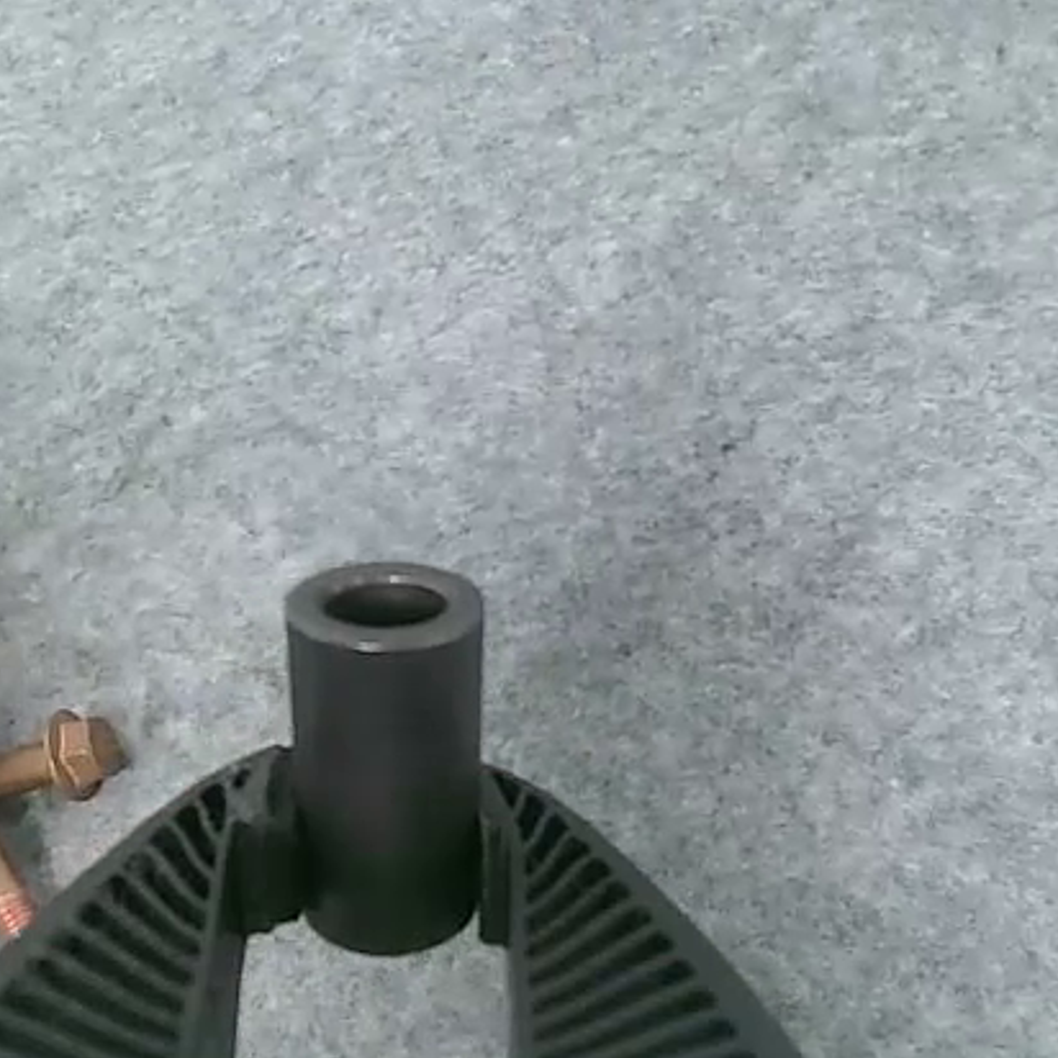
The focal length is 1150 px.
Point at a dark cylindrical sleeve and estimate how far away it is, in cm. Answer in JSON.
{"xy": [383, 717], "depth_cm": 11.1}
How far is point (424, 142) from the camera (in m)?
0.338
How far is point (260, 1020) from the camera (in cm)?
23.5
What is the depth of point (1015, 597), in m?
0.245
